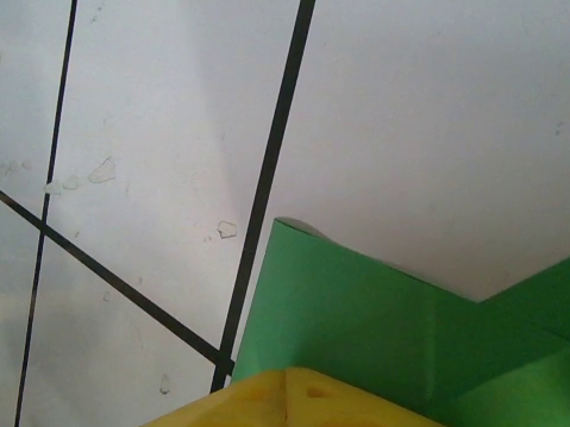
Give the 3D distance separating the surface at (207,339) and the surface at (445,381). Somewhere around 5.9 cm.
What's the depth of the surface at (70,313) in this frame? About 15.6 cm.
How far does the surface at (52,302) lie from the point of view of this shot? Around 16.5 cm.
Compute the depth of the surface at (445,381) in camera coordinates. I'd estimate 7.4 cm.
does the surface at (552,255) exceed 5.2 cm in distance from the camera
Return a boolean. True
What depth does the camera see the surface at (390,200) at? It's 8.3 cm away.
